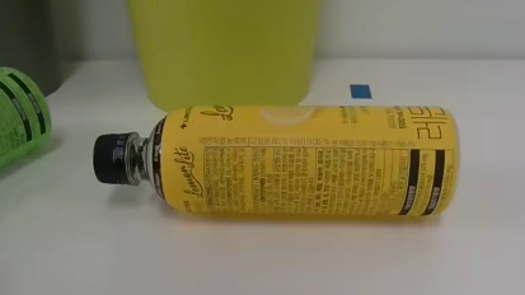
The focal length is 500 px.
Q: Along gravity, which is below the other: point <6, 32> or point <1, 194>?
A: Point <1, 194>.
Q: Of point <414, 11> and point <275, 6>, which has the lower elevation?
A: Point <414, 11>.
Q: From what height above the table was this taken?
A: 6.9 inches.
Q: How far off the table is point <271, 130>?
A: 2.4 inches.
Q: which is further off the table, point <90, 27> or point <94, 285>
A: Point <90, 27>.
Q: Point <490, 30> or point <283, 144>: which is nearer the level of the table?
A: Point <490, 30>.
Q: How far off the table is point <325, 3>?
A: 2.4 inches.
